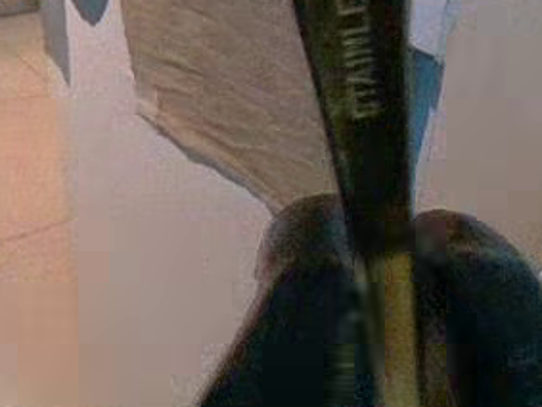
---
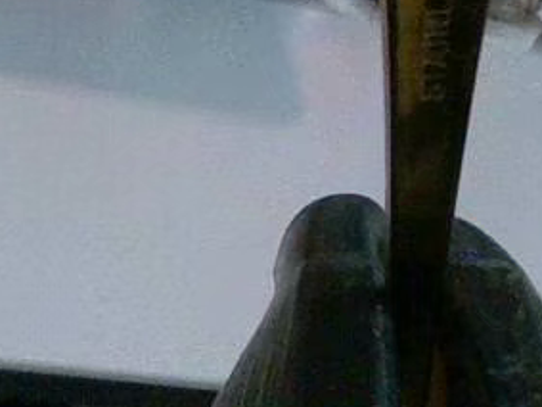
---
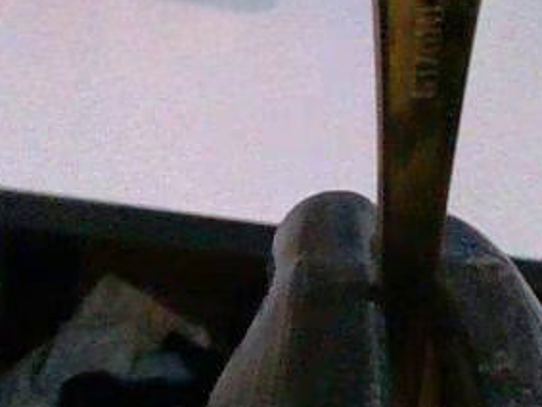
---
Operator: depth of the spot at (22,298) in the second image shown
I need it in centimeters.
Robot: 30.2 cm.
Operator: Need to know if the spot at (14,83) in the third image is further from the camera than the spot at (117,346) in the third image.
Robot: No.
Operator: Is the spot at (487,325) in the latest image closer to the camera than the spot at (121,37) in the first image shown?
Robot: Yes.
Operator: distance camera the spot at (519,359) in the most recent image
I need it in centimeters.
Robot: 6.4 cm.
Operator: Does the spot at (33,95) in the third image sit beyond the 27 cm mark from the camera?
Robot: Yes.
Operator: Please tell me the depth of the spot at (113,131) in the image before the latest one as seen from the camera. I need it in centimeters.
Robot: 45.5 cm.
